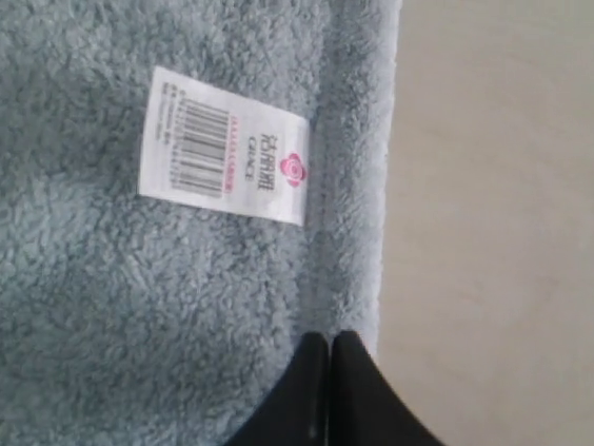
**Question:** If this photo were printed on thin paper and viewed from the printed side, on which side would the towel near (155, 315) be: right or left?
**Answer:** Left

**Question:** If the towel near (155, 315) were shoved to the right across the picture, would it head toward the middle or the edge?
**Answer:** The middle

